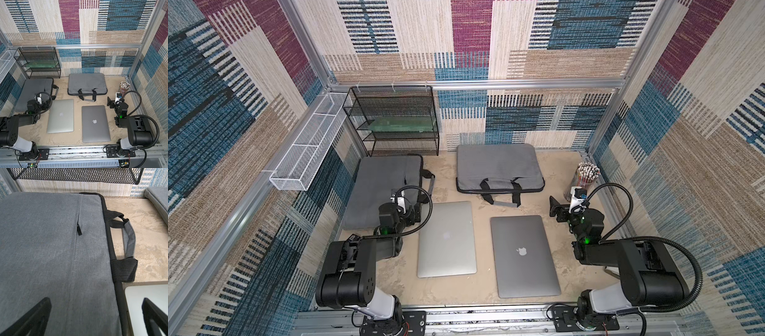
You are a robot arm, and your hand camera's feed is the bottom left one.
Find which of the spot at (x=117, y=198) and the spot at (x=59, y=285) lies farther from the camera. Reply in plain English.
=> In this photo, of the spot at (x=117, y=198) and the spot at (x=59, y=285), the more distant one is the spot at (x=117, y=198).
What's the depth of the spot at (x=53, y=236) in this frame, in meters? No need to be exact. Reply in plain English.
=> The spot at (x=53, y=236) is at a depth of 0.21 m.
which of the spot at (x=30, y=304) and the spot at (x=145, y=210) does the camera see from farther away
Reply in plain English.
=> Of the spot at (x=30, y=304) and the spot at (x=145, y=210), the one farther from the camera is the spot at (x=145, y=210).
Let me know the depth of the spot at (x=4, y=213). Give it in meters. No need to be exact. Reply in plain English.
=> The camera is separated from the spot at (x=4, y=213) by 0.27 m.
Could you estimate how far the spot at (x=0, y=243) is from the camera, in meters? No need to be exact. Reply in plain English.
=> The depth of the spot at (x=0, y=243) is 0.21 m.
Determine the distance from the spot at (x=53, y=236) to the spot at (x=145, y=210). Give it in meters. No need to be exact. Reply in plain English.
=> The distance separating the spot at (x=53, y=236) and the spot at (x=145, y=210) is roughly 0.30 m.
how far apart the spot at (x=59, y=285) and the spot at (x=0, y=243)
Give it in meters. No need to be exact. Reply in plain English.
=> A straight line from the spot at (x=59, y=285) to the spot at (x=0, y=243) would be 0.15 m long.
